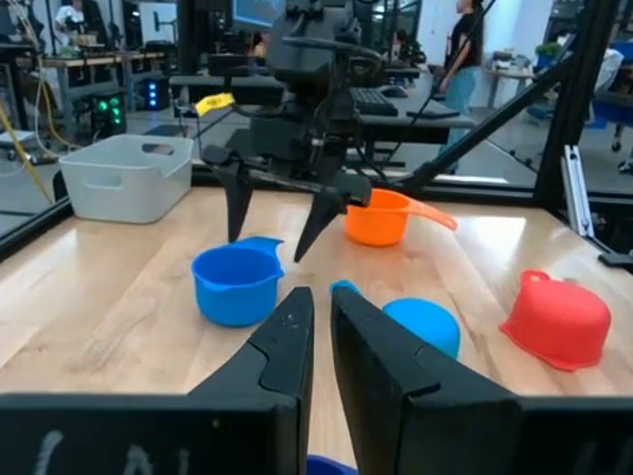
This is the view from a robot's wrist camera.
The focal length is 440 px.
<question>If the red cup @ (557, 326) and the blue measuring cup @ (238, 271) traded places, would the red cup @ (557, 326) then be on the left or right of the blue measuring cup @ (238, 271) in the photo?</question>
<answer>Left</answer>
<question>Would a small move of the gripper to the camera's right take it farther from the orange cup @ (377, 222)?</question>
<answer>No</answer>
<question>Tracing a straight line with your finger from the blue measuring cup @ (238, 271) toward the light blue cup @ (419, 314), do you move left or right?</question>
<answer>Right</answer>
<question>During a left-to-right gripper sweep in the camera's view, is the red cup @ (557, 326) reached after or before the gripper's present spot?</question>
<answer>After</answer>
